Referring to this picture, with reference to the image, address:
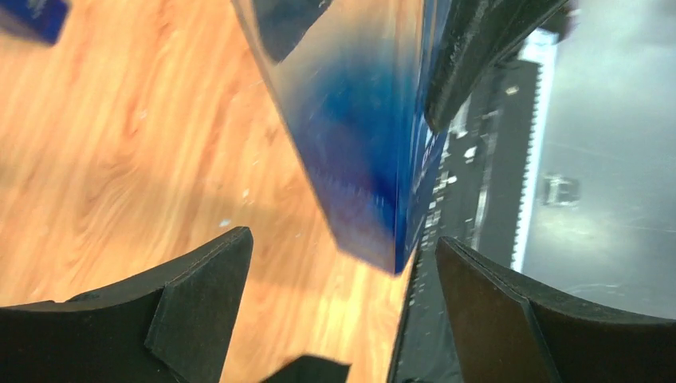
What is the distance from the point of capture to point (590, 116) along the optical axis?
0.466 metres

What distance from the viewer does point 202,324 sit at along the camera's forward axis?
0.326 ft

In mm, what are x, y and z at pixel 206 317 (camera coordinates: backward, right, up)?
(-103, -41, -37)

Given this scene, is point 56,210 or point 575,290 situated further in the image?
point 575,290

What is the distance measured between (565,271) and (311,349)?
1.083 ft

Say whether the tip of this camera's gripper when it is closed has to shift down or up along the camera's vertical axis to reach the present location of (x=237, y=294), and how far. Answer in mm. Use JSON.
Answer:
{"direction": "down", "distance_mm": 20}

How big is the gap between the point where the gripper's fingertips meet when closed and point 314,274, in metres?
0.263

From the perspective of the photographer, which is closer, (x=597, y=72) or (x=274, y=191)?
(x=274, y=191)

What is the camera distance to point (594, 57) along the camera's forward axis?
481mm

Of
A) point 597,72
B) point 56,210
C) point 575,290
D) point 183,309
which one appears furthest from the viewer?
point 597,72

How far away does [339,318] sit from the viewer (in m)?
0.397

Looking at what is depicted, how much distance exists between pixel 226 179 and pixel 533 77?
16.71 inches

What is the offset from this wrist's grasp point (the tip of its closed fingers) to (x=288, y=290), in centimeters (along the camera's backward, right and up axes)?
(-24.5, -6.2, -9.0)

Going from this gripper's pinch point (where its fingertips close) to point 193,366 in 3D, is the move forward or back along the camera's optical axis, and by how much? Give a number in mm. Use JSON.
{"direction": "back", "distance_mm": 55}

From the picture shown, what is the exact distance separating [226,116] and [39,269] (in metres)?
0.259

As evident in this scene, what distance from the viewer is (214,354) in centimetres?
10.9

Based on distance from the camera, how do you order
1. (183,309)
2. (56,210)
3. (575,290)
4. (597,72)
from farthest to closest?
(597,72) → (575,290) → (56,210) → (183,309)

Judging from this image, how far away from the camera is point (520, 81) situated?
46.1 centimetres

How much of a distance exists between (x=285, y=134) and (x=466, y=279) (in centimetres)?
34.3

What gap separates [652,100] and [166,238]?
2.190ft

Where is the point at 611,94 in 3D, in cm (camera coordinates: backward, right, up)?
(-47.4, 37.3, 14.0)

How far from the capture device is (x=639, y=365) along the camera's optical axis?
0.049 meters

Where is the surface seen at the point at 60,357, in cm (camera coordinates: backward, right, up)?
(-5.5, -4.6, -2.6)

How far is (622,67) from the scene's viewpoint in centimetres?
48.3

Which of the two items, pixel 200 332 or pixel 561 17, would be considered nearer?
pixel 200 332

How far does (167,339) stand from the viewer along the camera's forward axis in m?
0.081

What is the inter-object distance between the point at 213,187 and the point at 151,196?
0.228ft
